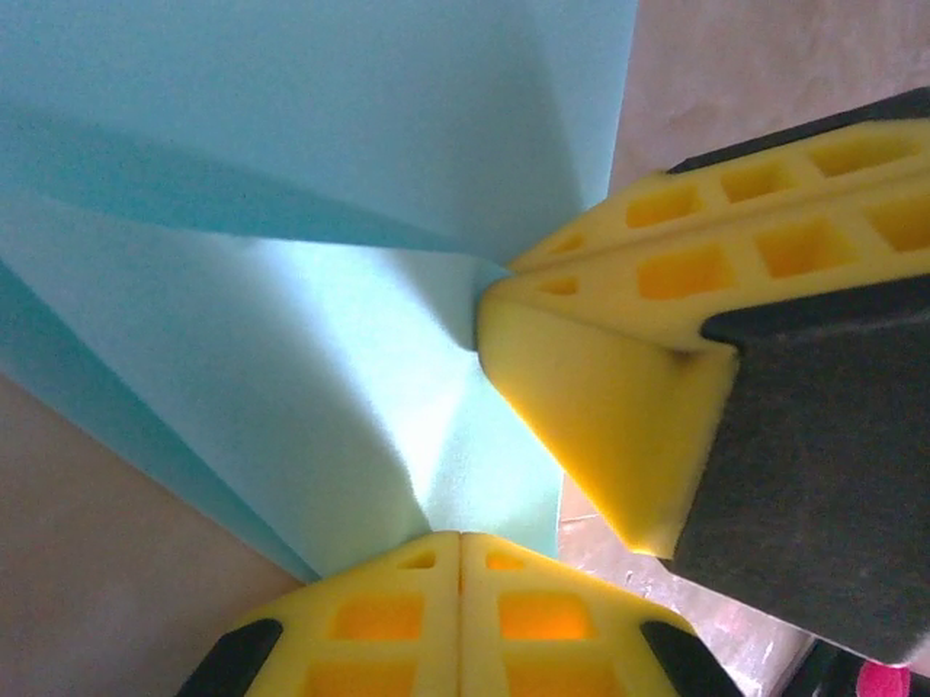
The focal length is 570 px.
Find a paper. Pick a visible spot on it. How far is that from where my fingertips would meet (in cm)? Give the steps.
Where the fingertips would meet: pixel (460, 561), depth ≈ 9.4 cm
Paper: pixel (314, 369), depth ≈ 7.2 cm
Ahead = object depth - fingertip depth = 7.2 - 9.4 = -2.2 cm
Right of the fingertips ≈ -1.8 cm
Down from the fingertips ≈ -3.2 cm
Straight-line distance = √(ahead² + right² + down²) = √((-2.2)² + (-1.8)² + (-3.2)²) = 4.3 cm
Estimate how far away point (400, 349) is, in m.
0.08
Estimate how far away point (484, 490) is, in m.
0.10
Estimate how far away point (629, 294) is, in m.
0.07
